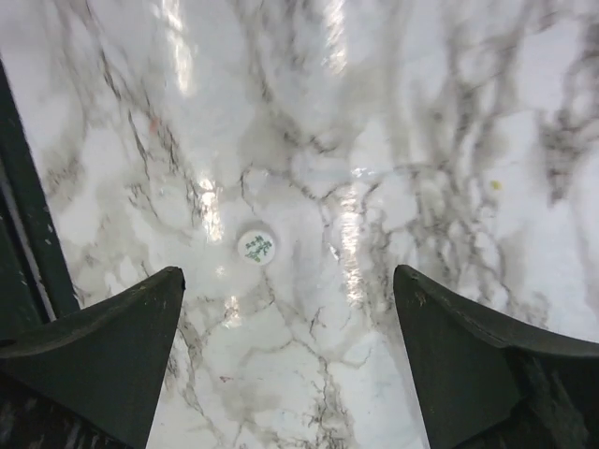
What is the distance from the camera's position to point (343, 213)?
0.276 meters

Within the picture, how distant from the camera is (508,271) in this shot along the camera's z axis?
0.292 metres

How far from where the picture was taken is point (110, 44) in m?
0.237

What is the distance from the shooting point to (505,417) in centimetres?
6.7

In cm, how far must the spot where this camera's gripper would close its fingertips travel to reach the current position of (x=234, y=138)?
14.1

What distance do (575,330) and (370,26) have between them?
0.299 m

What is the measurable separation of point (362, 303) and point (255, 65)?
196 millimetres

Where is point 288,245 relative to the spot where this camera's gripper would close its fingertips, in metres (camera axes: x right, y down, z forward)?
(-0.004, -0.005, 0.135)

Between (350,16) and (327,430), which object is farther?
(327,430)

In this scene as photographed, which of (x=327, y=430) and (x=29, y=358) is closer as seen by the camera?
(x=29, y=358)

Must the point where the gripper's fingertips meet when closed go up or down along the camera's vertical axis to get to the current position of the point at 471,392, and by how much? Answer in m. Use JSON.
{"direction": "down", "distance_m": 0.017}

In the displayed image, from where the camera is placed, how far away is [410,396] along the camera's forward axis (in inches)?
13.10

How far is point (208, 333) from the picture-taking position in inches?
12.20

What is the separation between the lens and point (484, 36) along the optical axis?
23.6 centimetres

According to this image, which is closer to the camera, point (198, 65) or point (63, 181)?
point (198, 65)

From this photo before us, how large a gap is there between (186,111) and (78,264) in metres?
0.151

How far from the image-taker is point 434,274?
293mm

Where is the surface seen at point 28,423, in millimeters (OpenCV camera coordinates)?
(-50, 36, 67)

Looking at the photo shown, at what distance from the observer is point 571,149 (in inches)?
10.25

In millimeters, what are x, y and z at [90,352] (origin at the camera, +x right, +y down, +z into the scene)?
(-49, 29, 84)

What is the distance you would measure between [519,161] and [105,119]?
0.295m

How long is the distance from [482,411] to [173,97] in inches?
9.74

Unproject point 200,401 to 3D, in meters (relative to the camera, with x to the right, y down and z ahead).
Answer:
(-0.093, 0.160, 0.334)

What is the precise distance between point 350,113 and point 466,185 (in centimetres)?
10.1

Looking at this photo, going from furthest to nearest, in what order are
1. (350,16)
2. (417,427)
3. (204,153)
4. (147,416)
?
1. (417,427)
2. (204,153)
3. (350,16)
4. (147,416)

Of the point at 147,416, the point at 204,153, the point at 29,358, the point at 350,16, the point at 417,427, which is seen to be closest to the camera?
the point at 29,358

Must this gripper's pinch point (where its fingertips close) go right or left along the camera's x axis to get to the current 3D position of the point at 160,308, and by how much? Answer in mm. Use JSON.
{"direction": "left", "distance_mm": 42}
